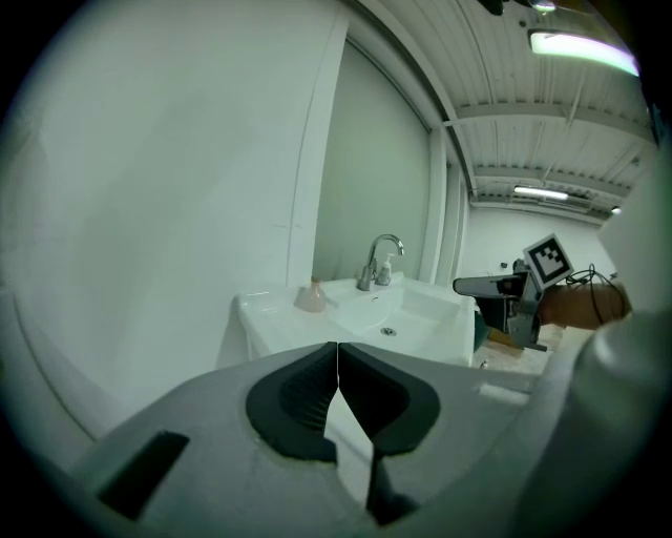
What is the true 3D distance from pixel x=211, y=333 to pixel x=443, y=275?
~291.6 cm.
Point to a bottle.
x=311, y=297
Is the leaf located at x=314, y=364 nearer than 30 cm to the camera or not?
Leaf not found.
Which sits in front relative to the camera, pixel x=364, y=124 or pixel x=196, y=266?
Pixel x=196, y=266.
